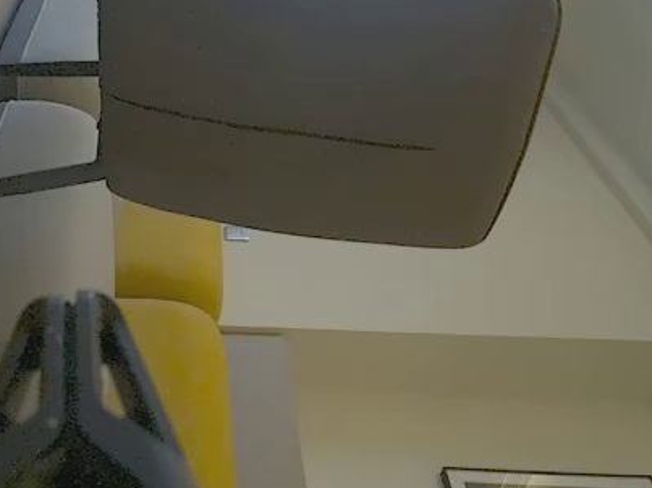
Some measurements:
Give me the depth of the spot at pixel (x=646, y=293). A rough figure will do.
325 centimetres
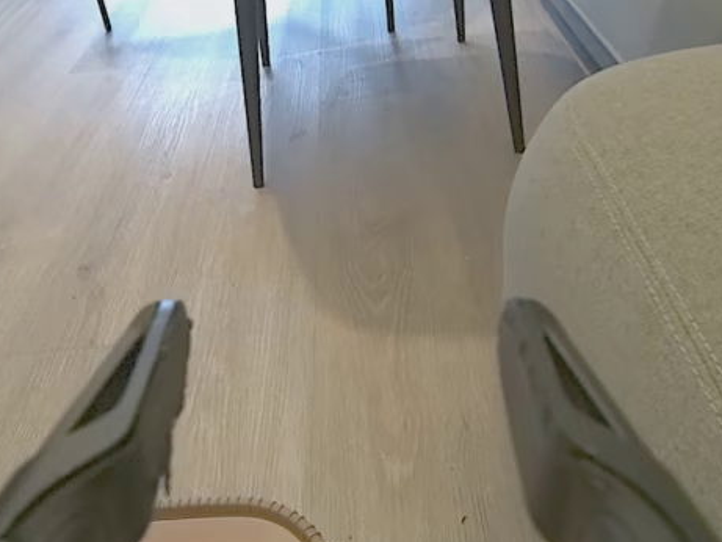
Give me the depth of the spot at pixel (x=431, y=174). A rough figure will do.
107 centimetres
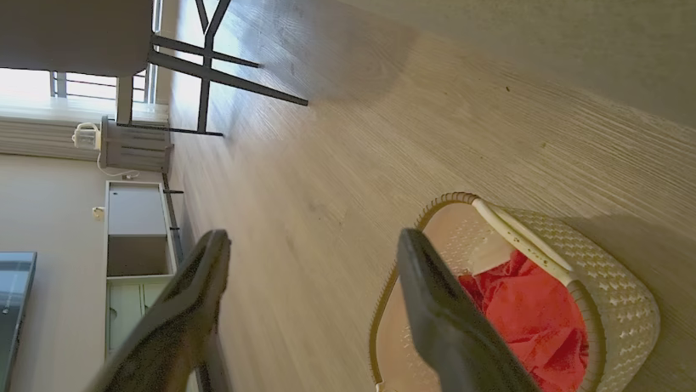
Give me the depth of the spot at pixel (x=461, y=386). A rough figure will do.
8 centimetres
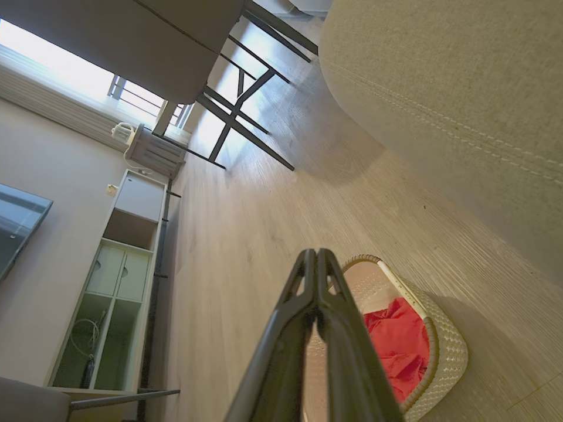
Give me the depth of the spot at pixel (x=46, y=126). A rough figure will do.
329 centimetres
